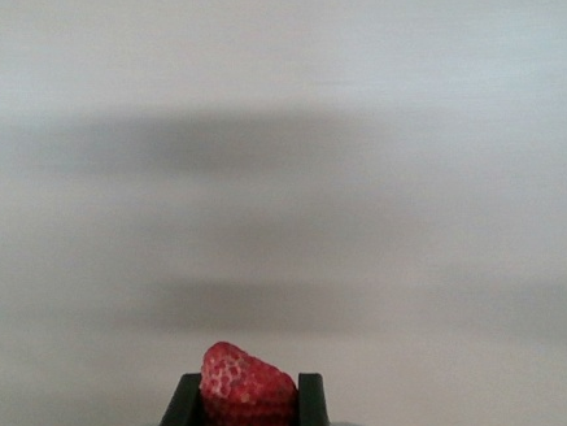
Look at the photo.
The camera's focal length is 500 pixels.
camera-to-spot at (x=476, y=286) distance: 10.0 in
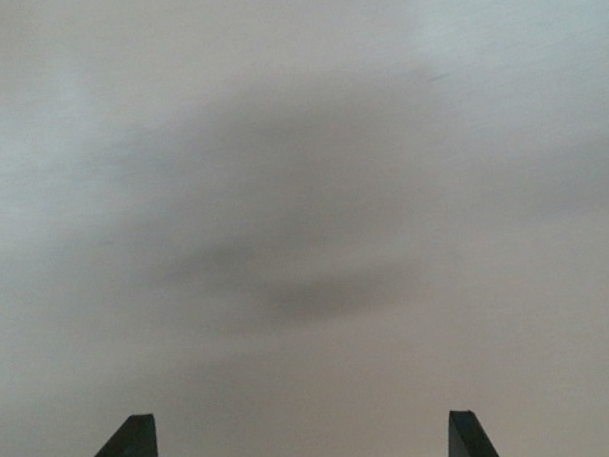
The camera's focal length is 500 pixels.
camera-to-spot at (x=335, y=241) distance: 12.5 in
